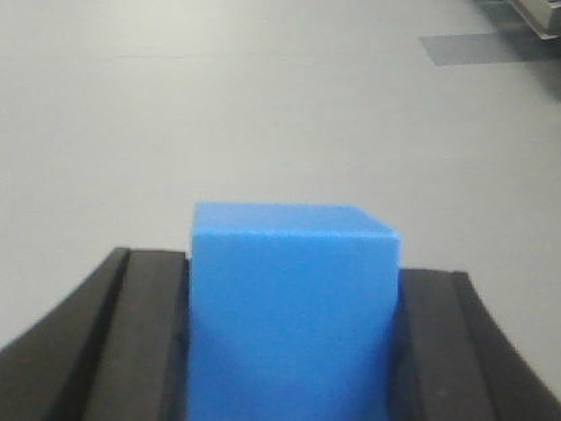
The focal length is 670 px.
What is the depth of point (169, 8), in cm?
171.8
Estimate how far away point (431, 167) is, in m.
1.375
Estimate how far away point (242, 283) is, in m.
0.109
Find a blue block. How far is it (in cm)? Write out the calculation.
Location: (294, 283)
Edge pixels: (191, 320), (391, 325)
Size in the image = √((391 − 191)² + (325 − 320)²) = 200 px
True size ≈ 3.3 cm
Distance = focal length × true size ÷ size in the image = 670 × 3.3 ÷ 200 = 11.1 cm
